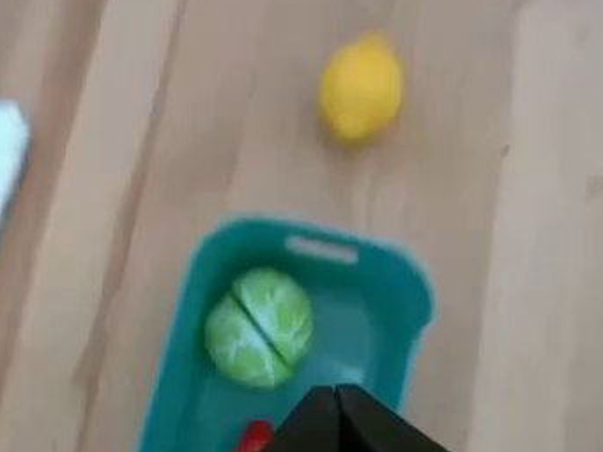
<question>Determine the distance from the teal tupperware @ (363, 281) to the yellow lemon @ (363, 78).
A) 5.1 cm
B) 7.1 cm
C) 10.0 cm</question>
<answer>C</answer>
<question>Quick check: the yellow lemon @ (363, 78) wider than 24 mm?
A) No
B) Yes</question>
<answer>B</answer>
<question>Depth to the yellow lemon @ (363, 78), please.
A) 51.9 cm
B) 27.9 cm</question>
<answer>B</answer>
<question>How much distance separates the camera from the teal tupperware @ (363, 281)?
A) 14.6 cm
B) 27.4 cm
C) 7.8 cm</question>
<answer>B</answer>
